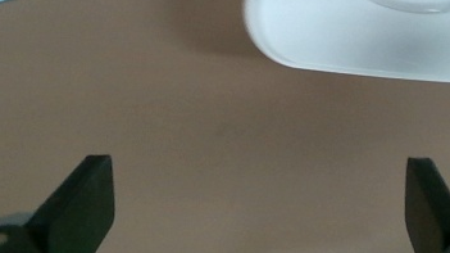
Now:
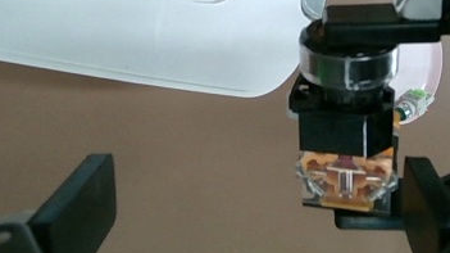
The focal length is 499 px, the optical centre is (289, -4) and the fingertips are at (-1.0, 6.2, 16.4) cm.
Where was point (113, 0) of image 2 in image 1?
[369, 20]
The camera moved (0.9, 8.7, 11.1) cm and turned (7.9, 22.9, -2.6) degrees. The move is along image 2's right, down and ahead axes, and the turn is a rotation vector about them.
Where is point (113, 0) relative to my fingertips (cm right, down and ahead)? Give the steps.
Match in image 1: (369, 20)
Lens distortion: small
Corrected for the turn = (369, 20) rotated by (-7.9, -22.9, 2.6) degrees = (163, 91)
Disparity in y = 91 − 0 = 91 px
Pixels from centre = 91 − (-4) = 95 px
Depth = (focal length × move down − pixels from centre × move ahead) / disparity = (499 × 8.7 − 95 × 11.1) / 91 = (4341.3 − 1054.5) / 91 = 3286.8 / 91 = 36.1 cm
Right of the camera = (x − centre x) × depth / focal length = (113 − 289) × 36.1 / 499 = -12.7 cm
Down from the camera = (y − centre y) × depth / focal length = (0 − (-4)) × 36.1 / 499 = 0.3 cm
From the fingertips = (right, down, depth) − fingertips = (-12.7, 0.3, 36.1) − (-1.0, 6.2, 16.4) = (-11.7, -5.9, 19.7) cm
If I closed now, would that point be between the fingertips? no
